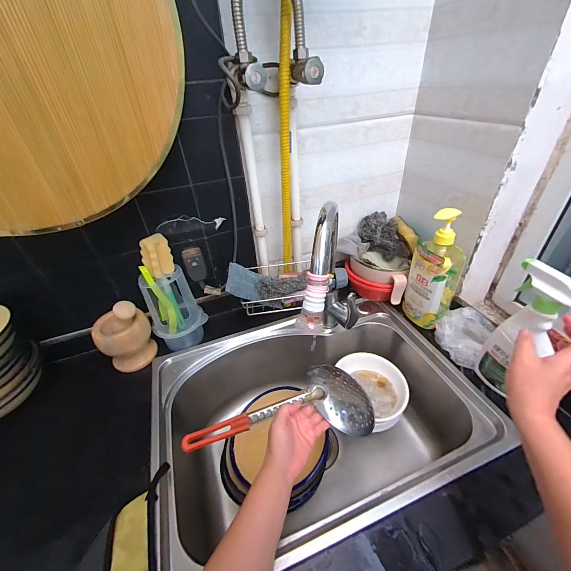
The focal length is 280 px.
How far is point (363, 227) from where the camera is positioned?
2.430 ft

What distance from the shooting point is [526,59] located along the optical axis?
43.0 cm

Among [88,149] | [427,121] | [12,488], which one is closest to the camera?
[88,149]

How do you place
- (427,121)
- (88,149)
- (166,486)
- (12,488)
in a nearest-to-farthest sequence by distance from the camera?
(88,149) < (166,486) < (12,488) < (427,121)

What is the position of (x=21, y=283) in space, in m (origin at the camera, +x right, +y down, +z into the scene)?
(-0.506, -0.004, 0.543)

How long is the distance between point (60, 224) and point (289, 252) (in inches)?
16.26

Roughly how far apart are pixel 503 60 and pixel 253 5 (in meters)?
0.412

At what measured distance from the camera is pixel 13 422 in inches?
20.08

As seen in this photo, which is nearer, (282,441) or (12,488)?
(282,441)

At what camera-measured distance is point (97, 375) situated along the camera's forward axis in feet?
2.102

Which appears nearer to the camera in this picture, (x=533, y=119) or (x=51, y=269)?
(x=533, y=119)

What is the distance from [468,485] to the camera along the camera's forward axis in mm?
408

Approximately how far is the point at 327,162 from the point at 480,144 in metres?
0.290

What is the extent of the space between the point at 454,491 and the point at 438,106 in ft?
2.271

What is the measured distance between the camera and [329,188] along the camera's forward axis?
67.7 cm

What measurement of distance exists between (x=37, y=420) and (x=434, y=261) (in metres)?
0.827

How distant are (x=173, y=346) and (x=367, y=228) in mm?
558

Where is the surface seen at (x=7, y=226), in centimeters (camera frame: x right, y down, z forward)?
(-37.8, -8.1, 38.6)

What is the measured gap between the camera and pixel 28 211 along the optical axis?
392mm

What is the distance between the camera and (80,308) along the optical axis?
0.658 meters

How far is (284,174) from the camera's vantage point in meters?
0.557

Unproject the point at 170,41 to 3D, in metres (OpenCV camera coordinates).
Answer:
(-0.157, -0.332, 0.386)

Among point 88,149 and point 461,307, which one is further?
point 461,307
